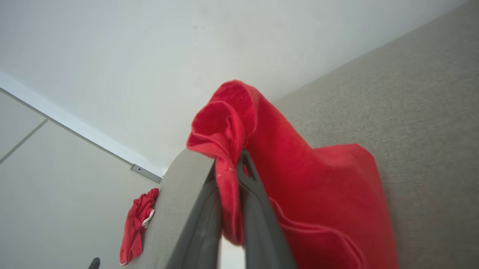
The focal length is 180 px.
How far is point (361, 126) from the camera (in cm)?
22.4
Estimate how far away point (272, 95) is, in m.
0.584
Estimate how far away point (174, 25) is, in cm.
49.2
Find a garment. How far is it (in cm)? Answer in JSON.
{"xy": [142, 211], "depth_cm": 53.8}
